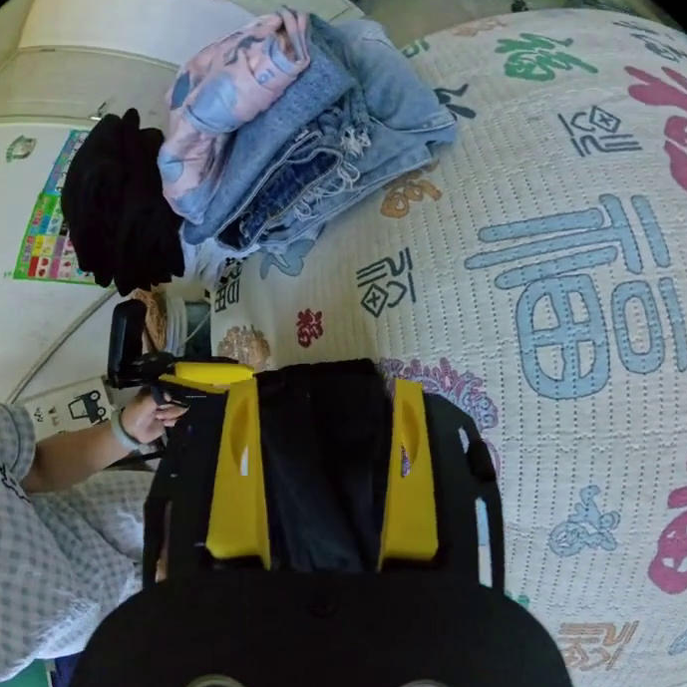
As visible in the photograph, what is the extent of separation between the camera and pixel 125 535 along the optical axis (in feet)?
1.090

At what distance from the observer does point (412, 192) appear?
0.245 meters

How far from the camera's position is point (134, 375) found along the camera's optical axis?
0.903ft

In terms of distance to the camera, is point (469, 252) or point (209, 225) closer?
point (469, 252)

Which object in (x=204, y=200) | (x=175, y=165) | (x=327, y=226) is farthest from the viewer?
(x=327, y=226)

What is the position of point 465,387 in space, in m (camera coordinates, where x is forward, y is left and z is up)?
(0.205, -0.095, -0.032)

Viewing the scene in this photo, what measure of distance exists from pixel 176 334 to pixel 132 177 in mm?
938

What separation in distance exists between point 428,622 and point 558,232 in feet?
0.773

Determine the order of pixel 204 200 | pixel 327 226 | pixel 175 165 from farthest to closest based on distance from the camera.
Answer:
pixel 327 226
pixel 204 200
pixel 175 165

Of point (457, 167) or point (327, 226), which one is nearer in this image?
point (457, 167)

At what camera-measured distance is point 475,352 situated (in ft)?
0.665

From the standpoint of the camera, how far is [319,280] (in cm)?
32.1

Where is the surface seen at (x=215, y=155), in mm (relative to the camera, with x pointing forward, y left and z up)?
(229, 121, 191)

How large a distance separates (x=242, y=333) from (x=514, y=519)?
42.3 cm

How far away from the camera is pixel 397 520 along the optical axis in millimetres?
60

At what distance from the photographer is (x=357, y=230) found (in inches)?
11.33

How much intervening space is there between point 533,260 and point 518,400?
0.337 ft

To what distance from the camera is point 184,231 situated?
11.63 inches

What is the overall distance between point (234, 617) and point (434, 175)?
304 mm

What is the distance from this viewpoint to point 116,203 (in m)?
0.230

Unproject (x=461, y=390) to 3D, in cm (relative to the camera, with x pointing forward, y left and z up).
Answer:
(20.6, -9.2, -3.5)

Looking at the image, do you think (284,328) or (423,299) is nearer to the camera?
(423,299)

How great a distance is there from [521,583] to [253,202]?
448 mm
